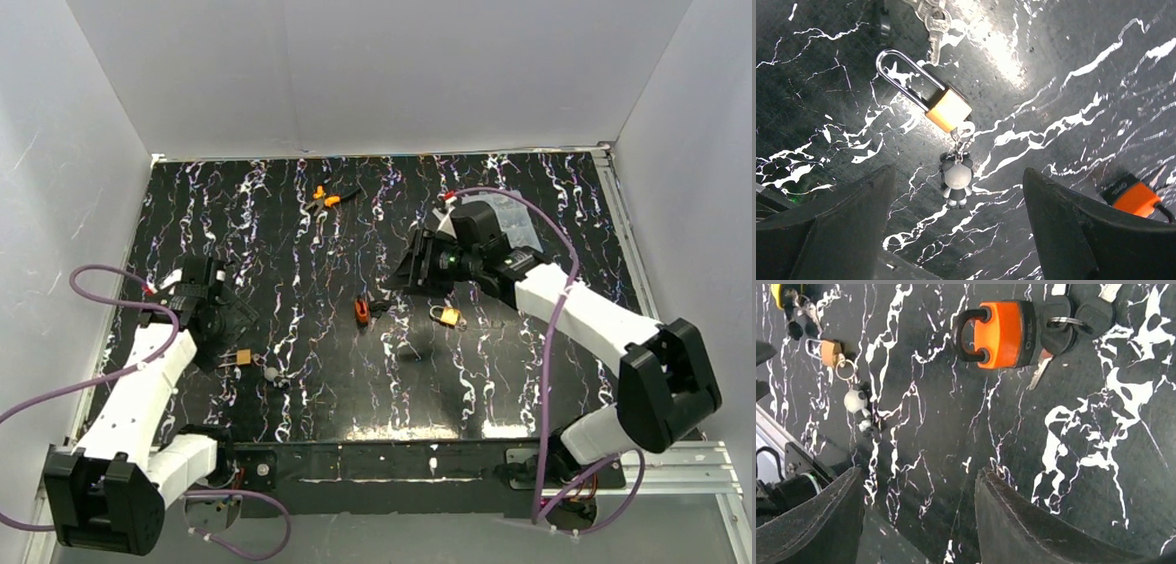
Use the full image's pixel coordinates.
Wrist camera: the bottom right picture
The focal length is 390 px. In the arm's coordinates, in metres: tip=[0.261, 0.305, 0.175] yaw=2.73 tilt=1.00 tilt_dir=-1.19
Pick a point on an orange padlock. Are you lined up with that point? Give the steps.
Orange padlock: pixel (999, 334)
Where the gripper would land if it went straight down: (1088, 411)
Offset right in the image ≈ -0.043 m
Offset up in the image ≈ 0.049 m
Image right, in the arm's axes = (cos(yaw), sin(yaw)) = (cos(2.73), sin(2.73)) = (-0.916, 0.400)
Image up, in the arm's axes = (-sin(yaw), cos(yaw)) = (-0.400, -0.916)
Move = offset right × image right + offset up × image up = -0.043 × (-0.916, 0.400) + 0.049 × (-0.400, -0.916) = (0.020, -0.062) m
Goal = tip + move = (0.261, 0.305) + (0.020, -0.062) = (0.281, 0.243) m
Distance to move = √(0.020² + (-0.062)²) = 0.065 m
Lined up (within 0.02 m)? 0.065 ≥ 0.02, so no
